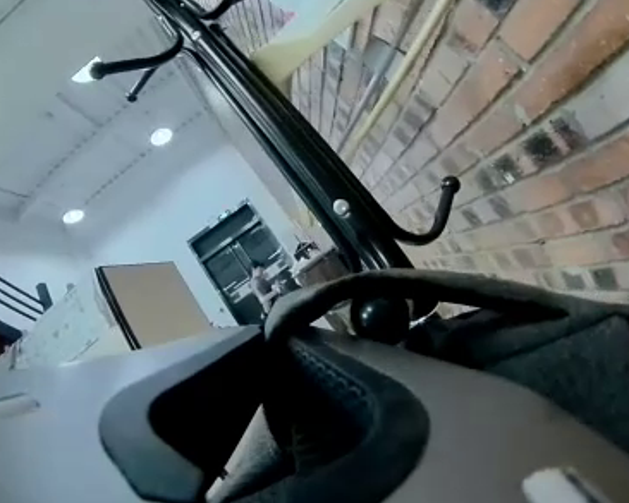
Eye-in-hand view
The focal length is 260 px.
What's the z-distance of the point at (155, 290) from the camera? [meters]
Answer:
about 1.832 m
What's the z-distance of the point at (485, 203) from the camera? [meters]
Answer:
about 0.471 m
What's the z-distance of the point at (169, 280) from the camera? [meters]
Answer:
about 2.067 m
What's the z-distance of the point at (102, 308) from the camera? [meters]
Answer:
about 1.349 m
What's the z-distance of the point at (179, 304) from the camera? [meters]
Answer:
about 2.036 m
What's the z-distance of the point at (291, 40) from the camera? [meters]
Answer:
about 0.197 m
